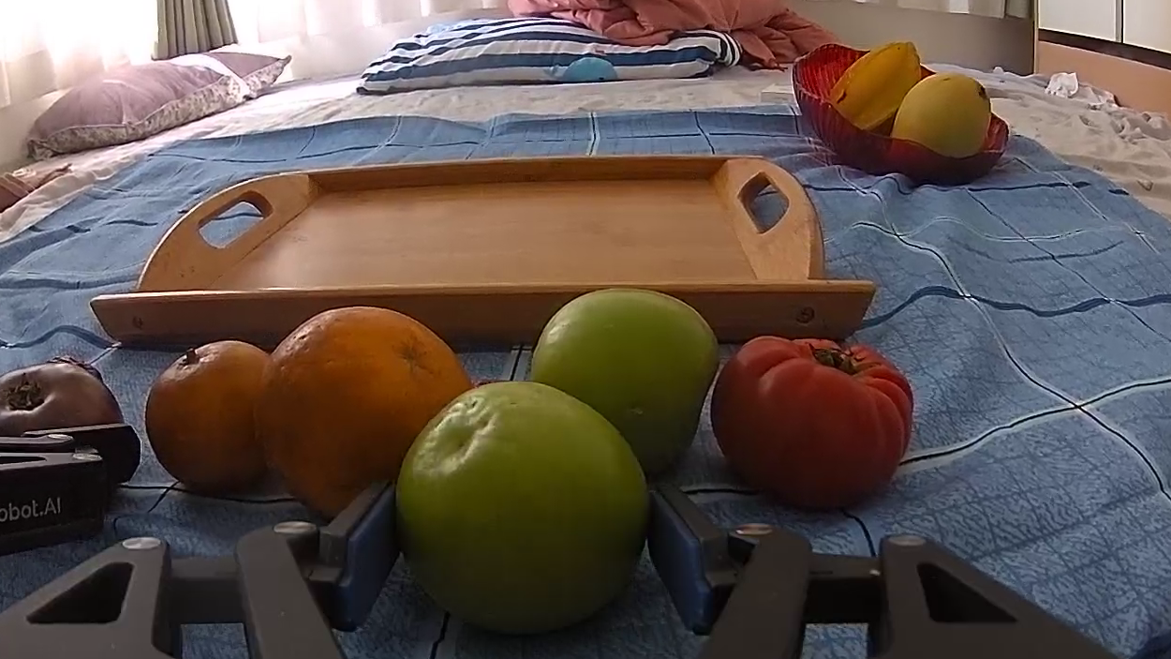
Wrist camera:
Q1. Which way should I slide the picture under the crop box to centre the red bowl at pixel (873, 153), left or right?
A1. left

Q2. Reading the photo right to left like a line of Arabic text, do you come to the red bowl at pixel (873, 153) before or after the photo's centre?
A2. before

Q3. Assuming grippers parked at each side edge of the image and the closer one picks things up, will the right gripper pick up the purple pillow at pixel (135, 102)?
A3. no

